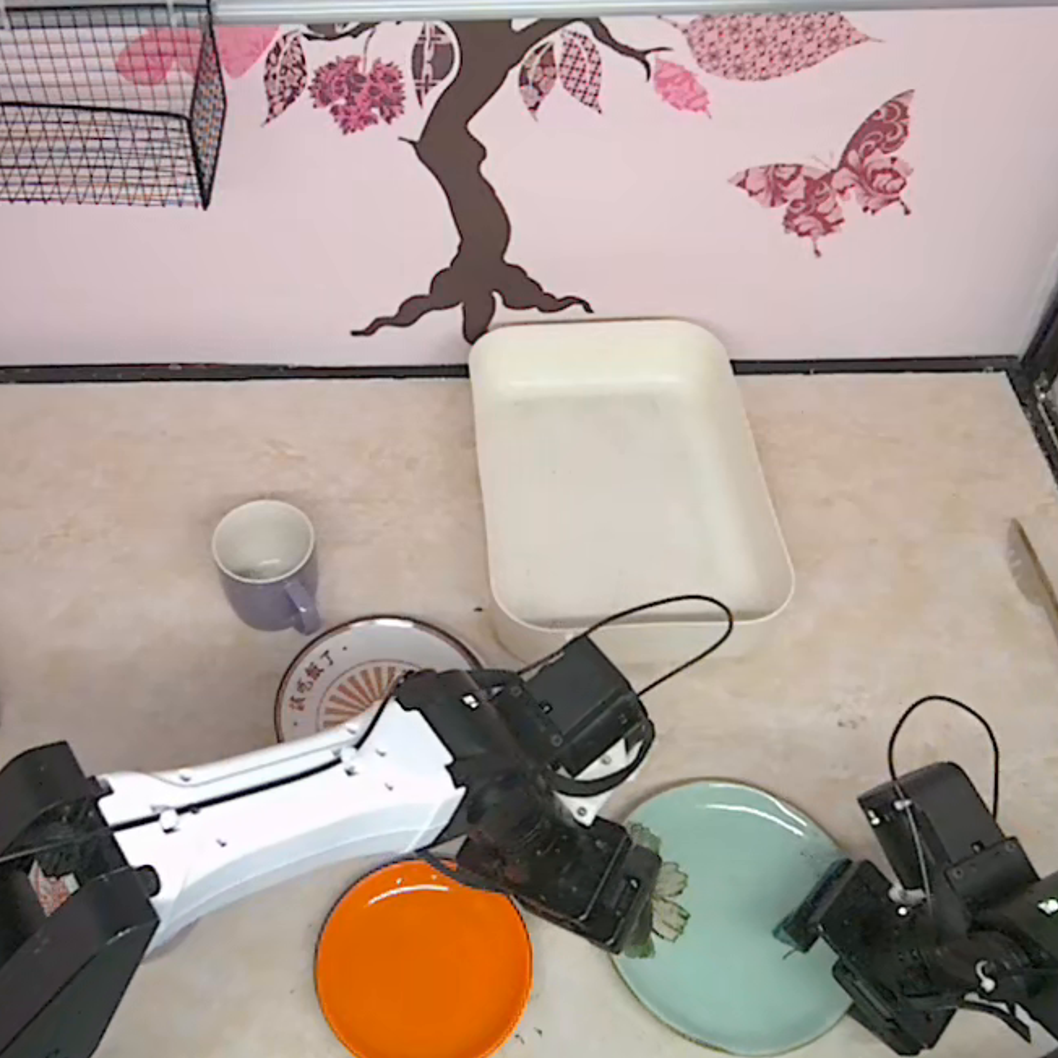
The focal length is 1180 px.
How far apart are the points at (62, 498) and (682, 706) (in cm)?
61.5
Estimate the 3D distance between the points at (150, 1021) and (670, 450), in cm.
69.7
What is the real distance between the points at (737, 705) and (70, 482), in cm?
66.0
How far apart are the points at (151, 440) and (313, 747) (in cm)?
68.6
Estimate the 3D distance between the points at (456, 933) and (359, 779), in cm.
36.5
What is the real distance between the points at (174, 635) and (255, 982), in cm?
31.3
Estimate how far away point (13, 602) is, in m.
1.054
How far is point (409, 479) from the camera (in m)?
1.141
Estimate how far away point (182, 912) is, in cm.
48.0
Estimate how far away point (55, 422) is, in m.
1.202
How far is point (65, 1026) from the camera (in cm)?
45.5
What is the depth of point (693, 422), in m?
1.196
